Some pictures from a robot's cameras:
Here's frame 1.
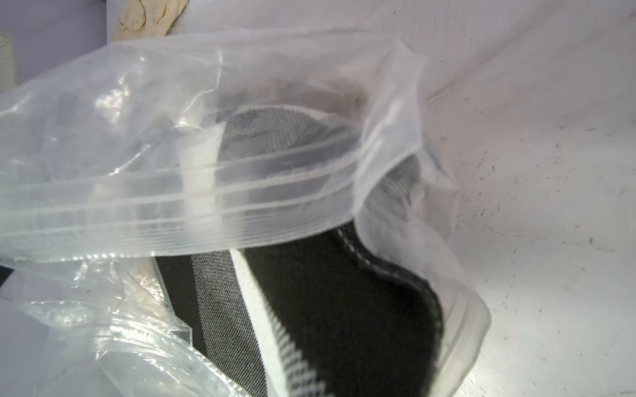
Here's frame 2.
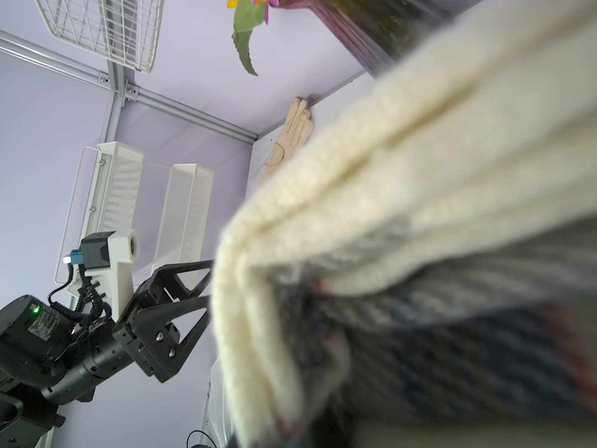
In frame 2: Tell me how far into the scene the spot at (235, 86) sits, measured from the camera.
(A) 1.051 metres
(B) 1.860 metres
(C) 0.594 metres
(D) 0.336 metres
C
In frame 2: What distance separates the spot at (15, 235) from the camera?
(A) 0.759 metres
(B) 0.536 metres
B
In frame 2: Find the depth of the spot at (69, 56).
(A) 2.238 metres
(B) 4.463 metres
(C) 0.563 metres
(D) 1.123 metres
C
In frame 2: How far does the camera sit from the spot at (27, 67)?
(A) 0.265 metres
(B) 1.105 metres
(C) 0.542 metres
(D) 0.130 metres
C
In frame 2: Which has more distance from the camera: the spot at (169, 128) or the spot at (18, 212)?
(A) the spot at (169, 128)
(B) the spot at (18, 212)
A
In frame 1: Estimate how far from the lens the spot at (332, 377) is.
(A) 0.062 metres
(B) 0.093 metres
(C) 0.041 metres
C
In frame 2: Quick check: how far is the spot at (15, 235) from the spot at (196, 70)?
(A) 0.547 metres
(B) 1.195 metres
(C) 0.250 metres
A
